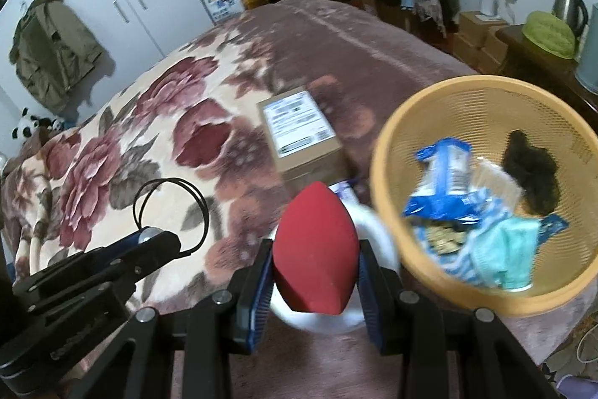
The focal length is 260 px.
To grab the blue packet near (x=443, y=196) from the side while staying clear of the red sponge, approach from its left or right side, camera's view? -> right
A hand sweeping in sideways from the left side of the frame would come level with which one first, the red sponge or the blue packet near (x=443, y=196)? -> the red sponge
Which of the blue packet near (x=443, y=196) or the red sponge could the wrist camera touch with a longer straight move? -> the blue packet
